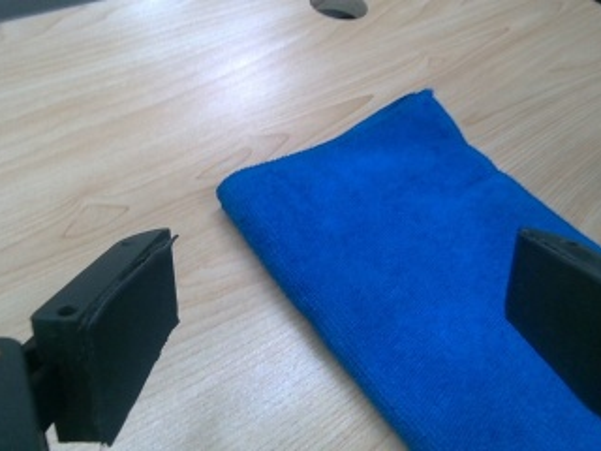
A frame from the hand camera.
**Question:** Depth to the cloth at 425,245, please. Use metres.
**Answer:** 0.202 metres

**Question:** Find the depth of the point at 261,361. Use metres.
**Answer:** 0.165 metres

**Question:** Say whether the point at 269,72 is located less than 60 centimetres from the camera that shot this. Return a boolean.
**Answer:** true

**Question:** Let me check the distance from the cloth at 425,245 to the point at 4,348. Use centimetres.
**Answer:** 17.6 centimetres

